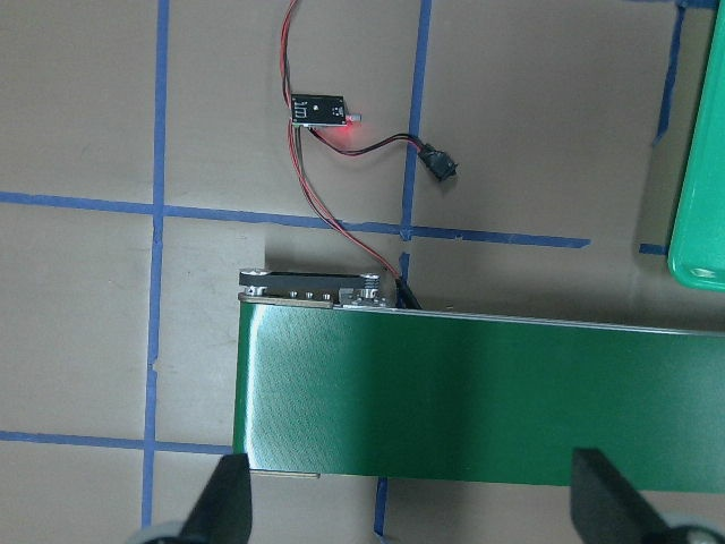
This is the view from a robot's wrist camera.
Determine the distance from the spot at (x=374, y=49) to the spot at (x=288, y=324). Answer in centimetres. Round it. Return JSON.
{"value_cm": 27}
Along the viewing direction, how far away is the spot at (x=383, y=469) in centimetres? Round it. Return JSON.
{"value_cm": 47}
What's the camera depth reading for the spot at (x=374, y=49) in centimetres? Round it. Return JSON.
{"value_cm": 49}
